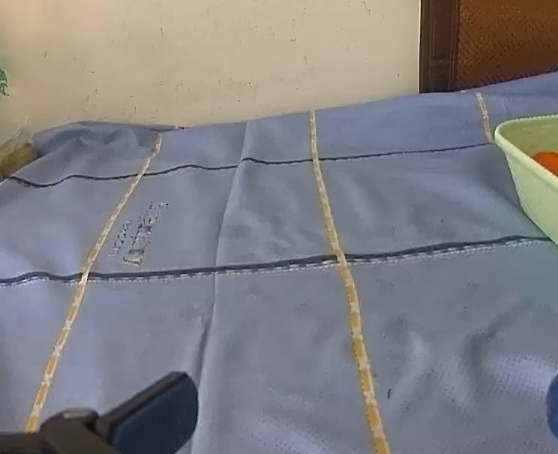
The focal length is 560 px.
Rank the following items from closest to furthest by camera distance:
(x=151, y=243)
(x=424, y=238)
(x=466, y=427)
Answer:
(x=466, y=427) → (x=424, y=238) → (x=151, y=243)

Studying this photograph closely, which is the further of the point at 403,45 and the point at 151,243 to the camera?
the point at 403,45

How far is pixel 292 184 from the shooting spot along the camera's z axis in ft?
1.374

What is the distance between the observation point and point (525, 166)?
0.294m

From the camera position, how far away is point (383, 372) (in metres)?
0.237

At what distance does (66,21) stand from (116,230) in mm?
258

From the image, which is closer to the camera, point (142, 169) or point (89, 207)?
point (89, 207)

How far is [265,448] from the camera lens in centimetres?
20.8

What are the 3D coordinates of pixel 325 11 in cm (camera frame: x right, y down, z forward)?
(3.8, -20.3, 50.1)

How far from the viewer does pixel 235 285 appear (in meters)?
0.309

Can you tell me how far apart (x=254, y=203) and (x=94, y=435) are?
0.309 metres

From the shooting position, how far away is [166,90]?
542 mm

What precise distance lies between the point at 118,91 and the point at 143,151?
2.97 inches

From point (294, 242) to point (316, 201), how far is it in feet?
0.182

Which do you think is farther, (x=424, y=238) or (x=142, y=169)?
(x=142, y=169)

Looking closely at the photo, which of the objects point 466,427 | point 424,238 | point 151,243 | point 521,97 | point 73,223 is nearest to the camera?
point 466,427

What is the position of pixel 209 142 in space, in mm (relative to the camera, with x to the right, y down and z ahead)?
(-66, -79, 520)

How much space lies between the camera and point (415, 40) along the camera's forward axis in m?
0.512

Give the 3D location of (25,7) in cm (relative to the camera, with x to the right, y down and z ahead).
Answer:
(-26.3, -21.7, 49.1)

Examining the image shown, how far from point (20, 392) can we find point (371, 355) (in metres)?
0.173

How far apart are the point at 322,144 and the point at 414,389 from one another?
30.0 centimetres

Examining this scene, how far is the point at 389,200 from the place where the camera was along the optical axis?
37.2cm

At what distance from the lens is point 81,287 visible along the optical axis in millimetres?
321
